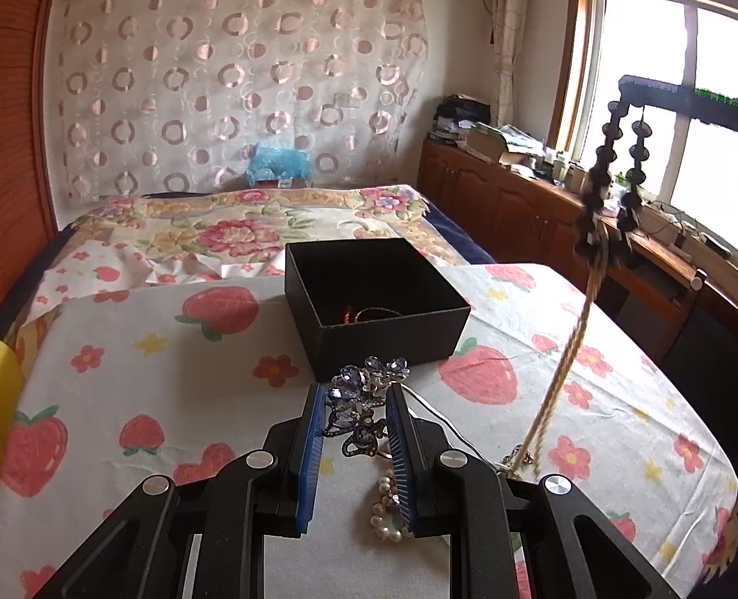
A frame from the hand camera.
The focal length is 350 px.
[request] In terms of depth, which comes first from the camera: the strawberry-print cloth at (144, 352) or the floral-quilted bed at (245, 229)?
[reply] strawberry-print cloth
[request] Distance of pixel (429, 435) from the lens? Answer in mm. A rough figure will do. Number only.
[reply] 89
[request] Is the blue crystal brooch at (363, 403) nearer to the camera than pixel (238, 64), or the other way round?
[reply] blue crystal brooch at (363, 403)
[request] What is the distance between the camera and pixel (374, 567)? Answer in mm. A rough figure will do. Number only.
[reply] 148
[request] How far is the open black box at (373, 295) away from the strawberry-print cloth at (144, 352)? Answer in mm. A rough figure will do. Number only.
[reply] 225
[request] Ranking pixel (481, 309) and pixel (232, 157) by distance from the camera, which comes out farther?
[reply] pixel (232, 157)
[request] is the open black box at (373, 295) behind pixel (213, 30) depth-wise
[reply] no
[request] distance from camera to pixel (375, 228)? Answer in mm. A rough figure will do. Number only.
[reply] 1238
